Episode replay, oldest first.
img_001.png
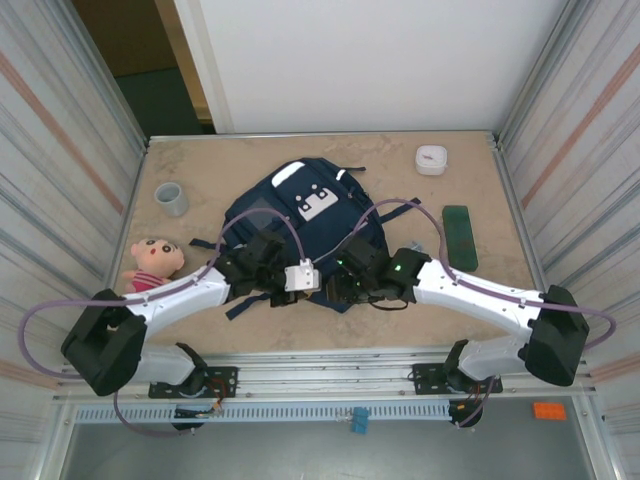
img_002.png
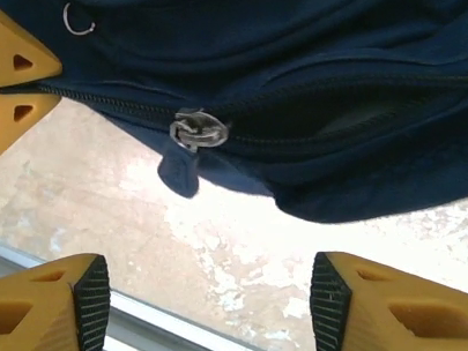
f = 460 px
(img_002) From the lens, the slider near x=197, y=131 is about 11.8 cm away.
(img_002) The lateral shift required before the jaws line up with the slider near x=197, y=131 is 0.4 cm to the left.
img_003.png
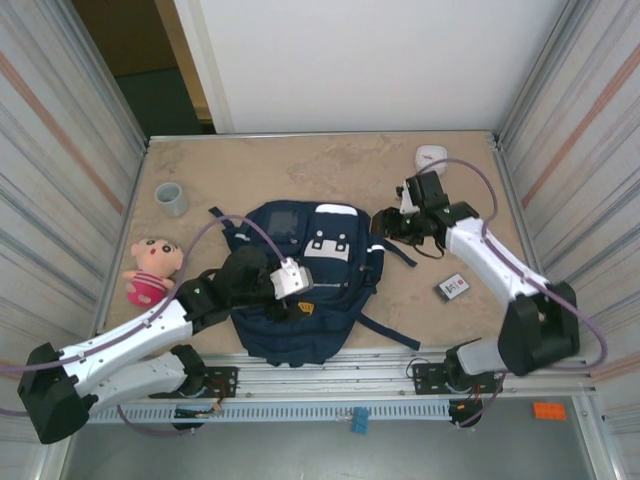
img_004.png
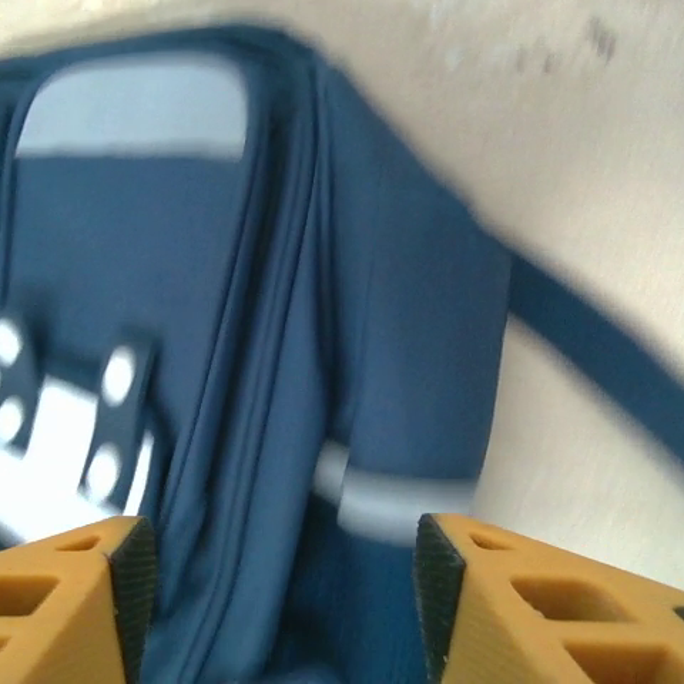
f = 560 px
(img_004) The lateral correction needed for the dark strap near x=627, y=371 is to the right.
